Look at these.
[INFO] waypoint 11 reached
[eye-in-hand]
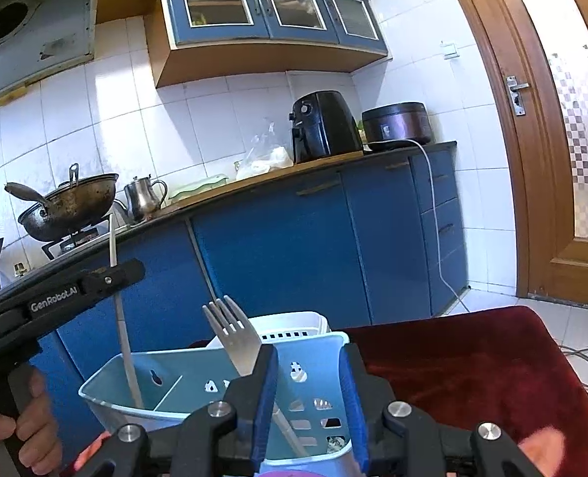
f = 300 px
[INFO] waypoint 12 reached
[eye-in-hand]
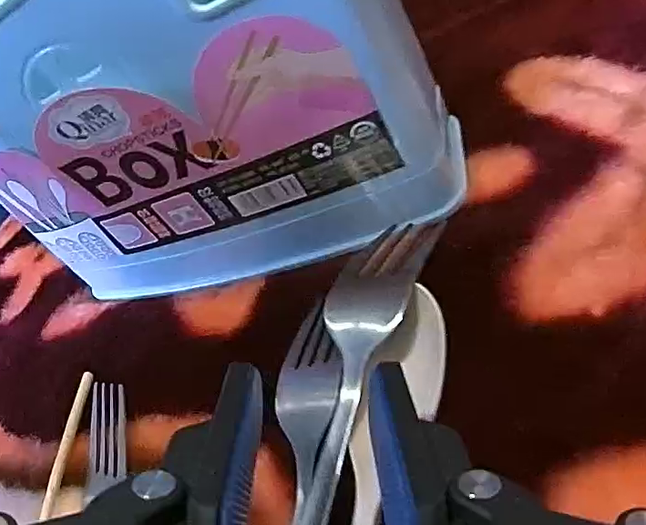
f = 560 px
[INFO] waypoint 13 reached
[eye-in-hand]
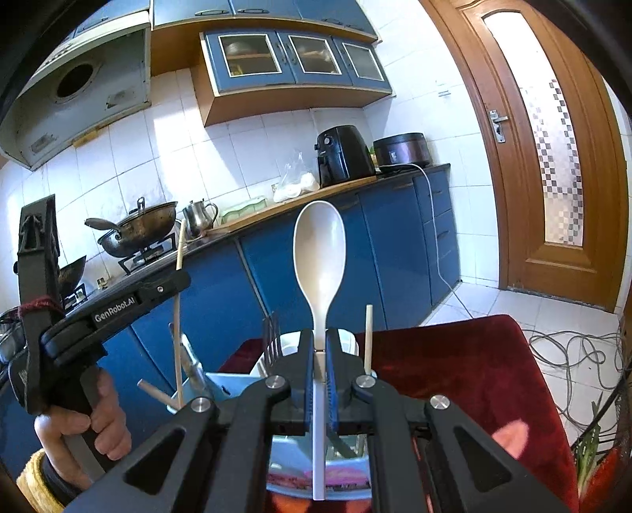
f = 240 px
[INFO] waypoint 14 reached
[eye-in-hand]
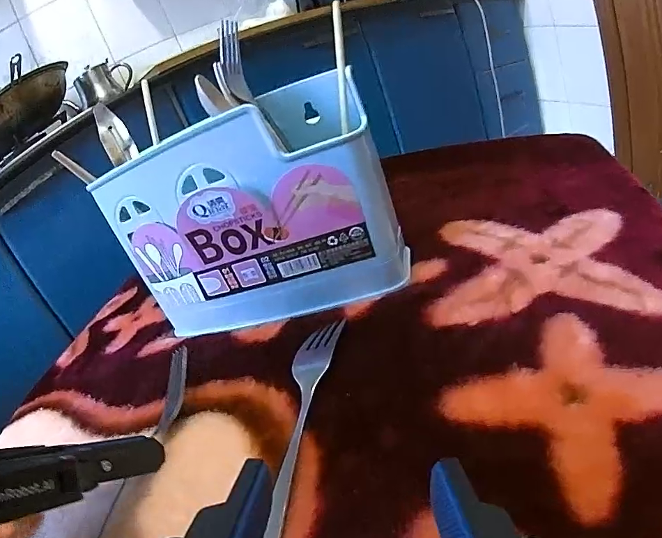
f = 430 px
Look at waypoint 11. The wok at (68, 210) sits 60.2 cm from the camera.
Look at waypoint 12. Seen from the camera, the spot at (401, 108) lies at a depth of 16.9 cm.
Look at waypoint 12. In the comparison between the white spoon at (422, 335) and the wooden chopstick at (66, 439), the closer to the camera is the white spoon.
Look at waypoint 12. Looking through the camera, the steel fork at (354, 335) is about 15.7 cm away.
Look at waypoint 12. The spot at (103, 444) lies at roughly 19.1 cm from the camera.
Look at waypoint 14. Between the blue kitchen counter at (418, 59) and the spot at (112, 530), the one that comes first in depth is the spot at (112, 530).
